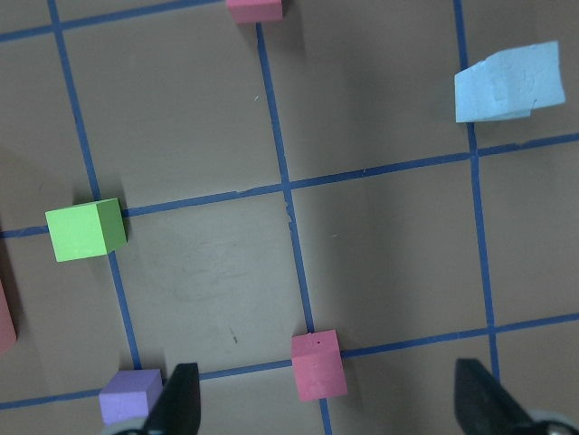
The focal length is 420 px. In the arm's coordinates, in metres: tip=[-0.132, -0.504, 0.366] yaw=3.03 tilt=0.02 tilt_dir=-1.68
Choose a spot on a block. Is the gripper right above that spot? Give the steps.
Block: pixel (85, 230)
Going straight down, the gripper lands at: (304, 238)
Error right in the picture ≈ -0.244 m
Error up in the picture ≈ 0.022 m
Picture right, in the arm's axes = (cos(yaw), sin(yaw)) = (cos(3.03), sin(3.03)) = (-0.994, 0.111)
Picture up, in the arm's axes = (-sin(yaw), cos(yaw)) = (-0.111, -0.994)
Move = error right × picture right + error up × picture up = -0.244 × (-0.994, 0.111) + 0.022 × (-0.111, -0.994) = (0.240, -0.049) m
Goal = tip + move = (-0.132, -0.504) + (0.240, -0.049) = (0.108, -0.553) m
Distance to move = √(0.240² + (-0.049)²) = 0.245 m
Lined up (within 0.02 m)? 0.245 ≥ 0.02, so no
